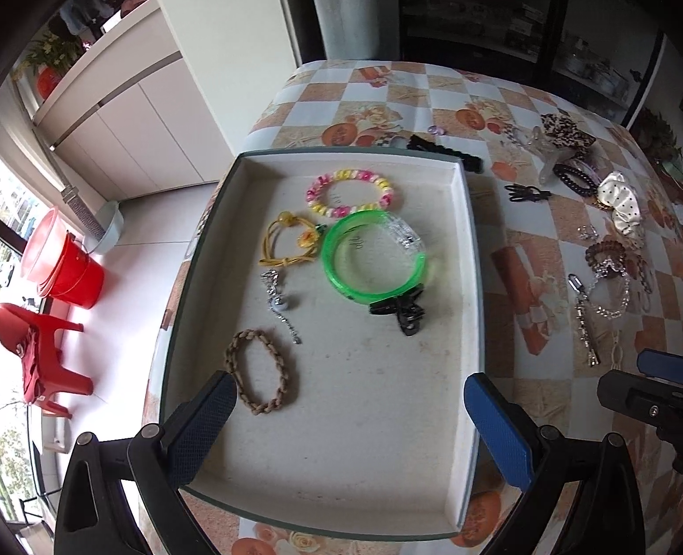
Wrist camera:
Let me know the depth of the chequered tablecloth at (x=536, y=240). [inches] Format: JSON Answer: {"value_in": 8.1}
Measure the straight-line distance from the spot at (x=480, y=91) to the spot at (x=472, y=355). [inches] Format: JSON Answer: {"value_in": 16.4}
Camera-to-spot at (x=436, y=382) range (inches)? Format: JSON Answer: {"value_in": 6.7}
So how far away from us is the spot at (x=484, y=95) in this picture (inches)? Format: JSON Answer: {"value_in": 12.5}
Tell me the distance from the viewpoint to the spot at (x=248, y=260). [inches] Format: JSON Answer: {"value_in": 8.7}
